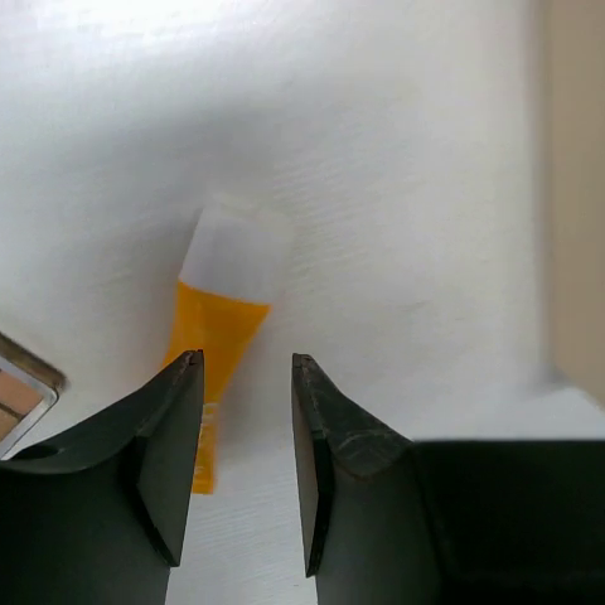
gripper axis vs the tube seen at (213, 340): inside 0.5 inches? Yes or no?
No.
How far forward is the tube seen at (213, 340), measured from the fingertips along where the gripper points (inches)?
1.0
